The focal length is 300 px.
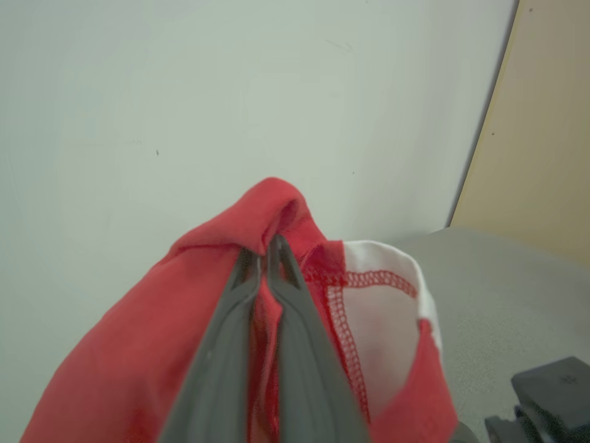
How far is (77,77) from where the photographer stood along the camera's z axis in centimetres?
35.9

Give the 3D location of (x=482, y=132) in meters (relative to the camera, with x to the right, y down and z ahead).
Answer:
(0.826, -0.394, 1.400)

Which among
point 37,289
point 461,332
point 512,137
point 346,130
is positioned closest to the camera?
point 37,289

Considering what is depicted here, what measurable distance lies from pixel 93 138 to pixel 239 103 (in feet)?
0.856

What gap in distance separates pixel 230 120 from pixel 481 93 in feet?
4.109

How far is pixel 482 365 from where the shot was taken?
51.3 centimetres

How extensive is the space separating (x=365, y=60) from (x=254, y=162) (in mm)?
391

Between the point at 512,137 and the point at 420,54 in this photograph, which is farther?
the point at 512,137

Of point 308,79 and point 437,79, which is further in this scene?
point 437,79

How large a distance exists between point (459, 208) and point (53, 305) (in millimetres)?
1589

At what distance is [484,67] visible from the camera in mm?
1250

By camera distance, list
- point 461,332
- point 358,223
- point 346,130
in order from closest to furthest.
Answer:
point 461,332
point 346,130
point 358,223

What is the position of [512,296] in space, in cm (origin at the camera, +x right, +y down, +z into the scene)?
(51.8, 18.0, 76.9)

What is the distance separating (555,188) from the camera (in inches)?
47.07

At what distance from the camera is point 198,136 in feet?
1.681

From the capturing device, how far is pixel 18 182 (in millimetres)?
350

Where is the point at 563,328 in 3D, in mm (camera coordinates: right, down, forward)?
(571, 228, 682)

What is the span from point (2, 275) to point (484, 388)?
71.4cm

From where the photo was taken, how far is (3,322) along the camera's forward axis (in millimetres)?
389

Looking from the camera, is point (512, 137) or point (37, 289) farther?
point (512, 137)

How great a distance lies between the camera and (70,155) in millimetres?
384

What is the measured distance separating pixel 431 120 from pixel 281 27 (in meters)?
0.736

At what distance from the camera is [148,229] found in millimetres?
504
